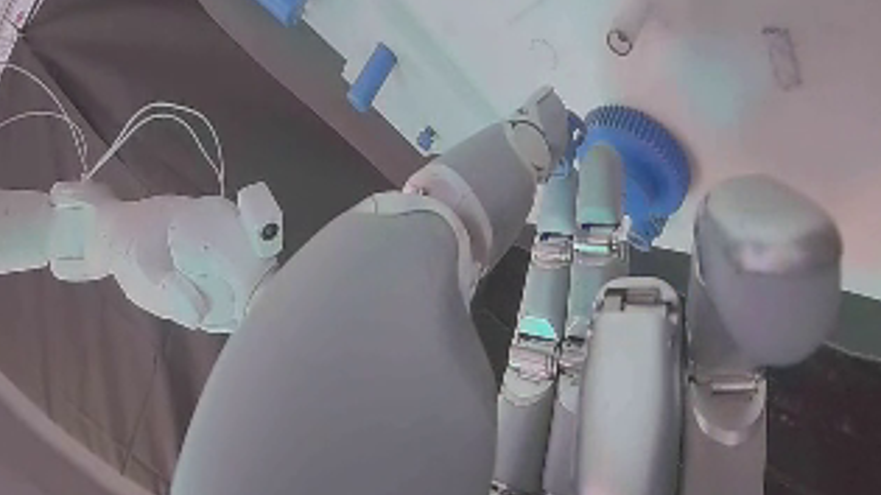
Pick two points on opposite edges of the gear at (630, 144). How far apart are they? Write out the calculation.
Actual size ≈ 5.2 cm
Edge pixels: (608, 107), (670, 213)
Size in pixels = √((670 − 608)² + (213 − 107)²) = 123 px
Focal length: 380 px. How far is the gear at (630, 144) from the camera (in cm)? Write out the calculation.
Distance = focal length × actual size / size in pixels = 380 × 5.2 / 123 = 16.1 cm
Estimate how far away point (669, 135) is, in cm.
15.5
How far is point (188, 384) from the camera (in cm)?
110.2
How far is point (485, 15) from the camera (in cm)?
16.7
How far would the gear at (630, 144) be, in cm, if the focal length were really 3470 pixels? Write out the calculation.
Distance = focal length × actual size / size in pixels = 3470 × 5.2 / 123 = 146.7 cm
